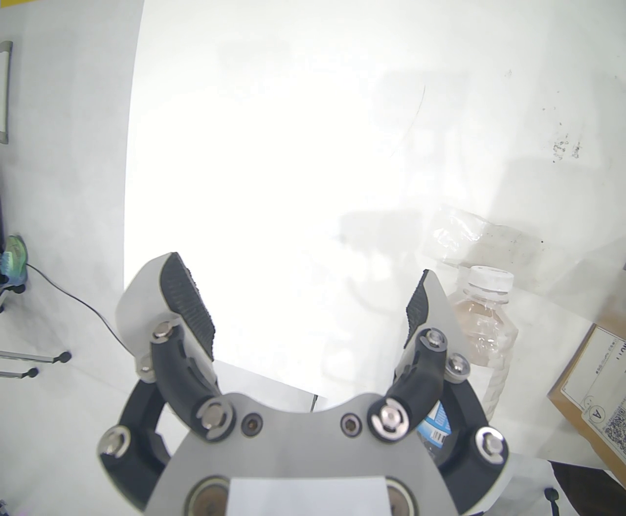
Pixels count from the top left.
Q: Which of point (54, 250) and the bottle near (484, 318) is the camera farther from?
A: point (54, 250)
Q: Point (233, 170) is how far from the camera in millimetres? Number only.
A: 229
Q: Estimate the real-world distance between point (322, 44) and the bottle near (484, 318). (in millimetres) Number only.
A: 260
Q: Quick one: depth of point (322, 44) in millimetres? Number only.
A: 188
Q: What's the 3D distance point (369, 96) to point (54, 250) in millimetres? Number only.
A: 1628
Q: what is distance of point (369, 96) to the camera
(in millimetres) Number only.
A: 191
